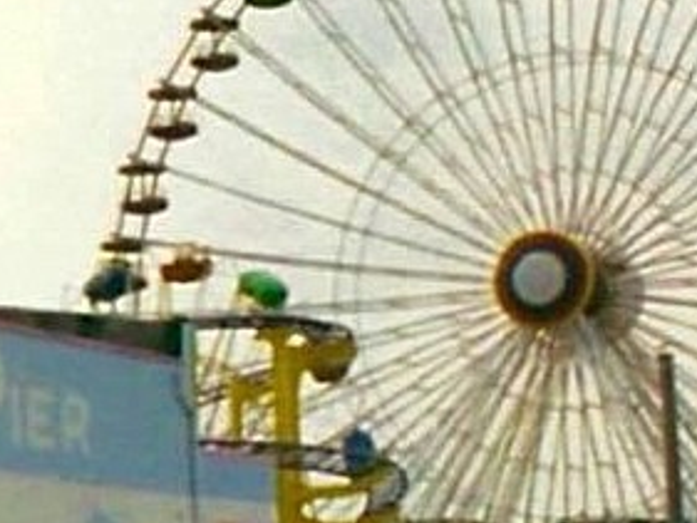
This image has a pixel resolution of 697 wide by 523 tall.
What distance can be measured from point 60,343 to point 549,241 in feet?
47.9

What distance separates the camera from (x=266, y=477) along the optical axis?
144 ft

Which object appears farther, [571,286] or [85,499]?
[571,286]

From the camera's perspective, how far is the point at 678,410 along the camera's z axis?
4918 centimetres

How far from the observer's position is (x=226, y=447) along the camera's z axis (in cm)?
4439

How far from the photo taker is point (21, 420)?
123ft

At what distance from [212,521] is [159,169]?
547 inches

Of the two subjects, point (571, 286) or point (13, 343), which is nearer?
point (13, 343)

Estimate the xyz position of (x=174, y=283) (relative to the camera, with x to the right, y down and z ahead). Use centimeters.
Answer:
(-244, 31, 5267)

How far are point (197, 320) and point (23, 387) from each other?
965cm

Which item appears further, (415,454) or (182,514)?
(415,454)

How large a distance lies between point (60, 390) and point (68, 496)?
1.09 m

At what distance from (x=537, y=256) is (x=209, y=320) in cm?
597

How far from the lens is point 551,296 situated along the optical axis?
169 feet

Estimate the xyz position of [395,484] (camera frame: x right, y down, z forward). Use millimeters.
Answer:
(640, 3040, 51196)

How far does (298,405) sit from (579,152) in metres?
5.66

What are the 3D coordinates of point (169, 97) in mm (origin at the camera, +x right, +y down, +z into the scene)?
(-2610, -2395, 54790)

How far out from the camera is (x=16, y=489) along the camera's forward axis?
3703cm

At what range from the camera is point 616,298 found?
51446mm

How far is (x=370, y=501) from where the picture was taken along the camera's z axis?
50681 mm

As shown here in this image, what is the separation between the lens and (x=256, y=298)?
168 feet
